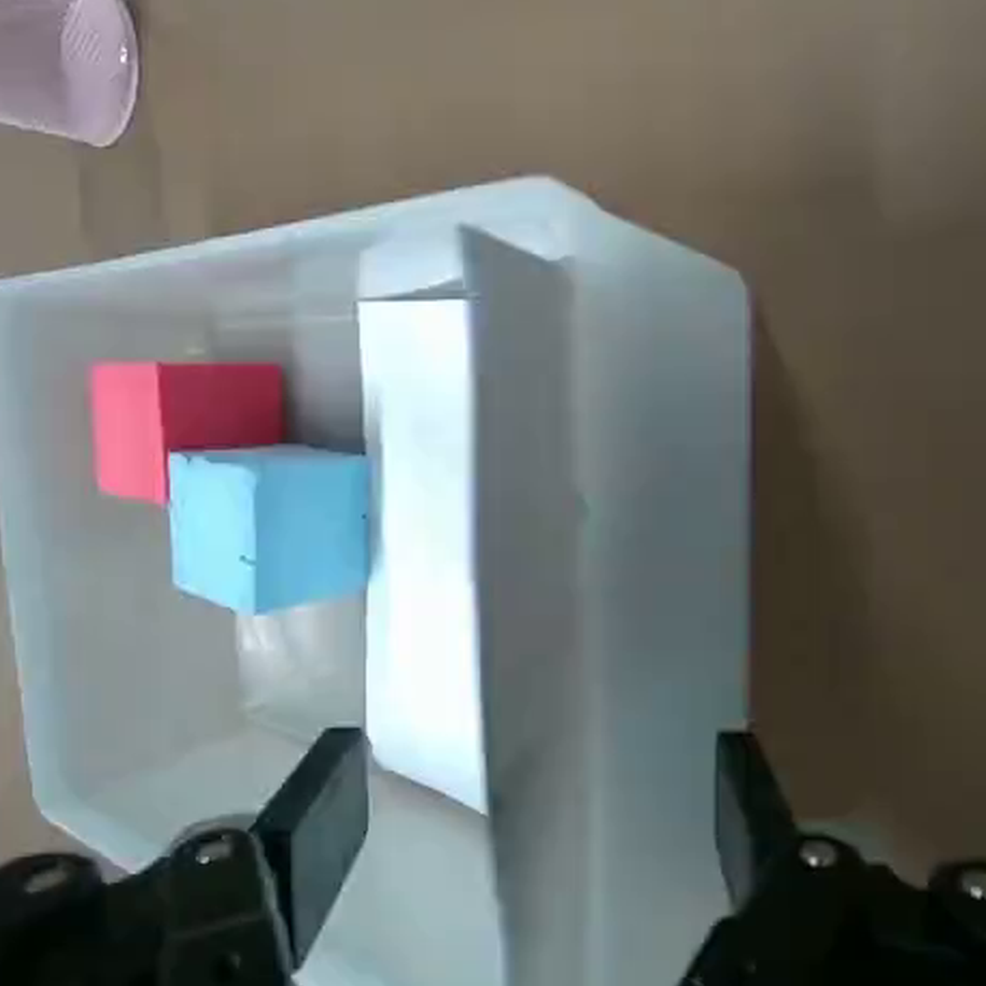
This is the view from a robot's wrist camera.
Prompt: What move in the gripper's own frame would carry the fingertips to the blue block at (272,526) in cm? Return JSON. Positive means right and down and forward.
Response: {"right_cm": -12.1, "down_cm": -1.3, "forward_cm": 17.8}

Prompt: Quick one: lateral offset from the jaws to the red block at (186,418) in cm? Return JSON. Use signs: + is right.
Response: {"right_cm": -17.1}

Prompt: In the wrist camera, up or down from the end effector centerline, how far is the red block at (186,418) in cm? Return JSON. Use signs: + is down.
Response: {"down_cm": -5.5}

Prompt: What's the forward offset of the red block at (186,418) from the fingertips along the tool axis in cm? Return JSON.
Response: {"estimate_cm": 21.3}

